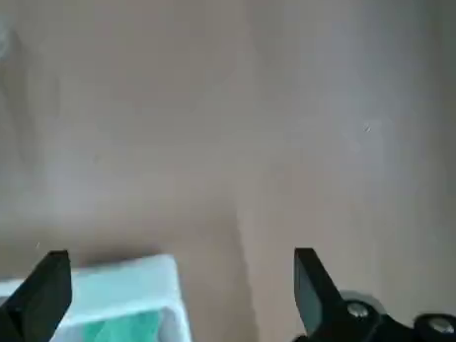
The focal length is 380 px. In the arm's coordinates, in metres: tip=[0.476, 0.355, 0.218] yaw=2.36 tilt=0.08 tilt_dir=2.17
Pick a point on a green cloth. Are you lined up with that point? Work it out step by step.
Green cloth: pixel (131, 333)
Spot straight below the gripper: (181, 145)
Gap right in the picture ≈ -0.049 m
Gap up in the picture ≈ -0.173 m
Picture right, in the arm's axes = (cos(yaw), sin(yaw)) = (cos(2.36), sin(2.36)) = (-0.710, 0.704)
Picture up, in the arm's axes = (-sin(yaw), cos(yaw)) = (-0.704, -0.710)
Move = gap right · picture right + gap up · picture up = -0.049 · (-0.710, 0.704) + (-0.173) · (-0.704, -0.710) = (0.157, 0.088) m
Target = tip + move = (0.476, 0.355) + (0.157, 0.088) = (0.633, 0.443) m
Length of the move = √(0.157² + 0.088²) = 0.180 m
Lined up (within 0.02 m)? 0.180 ≥ 0.02, so no
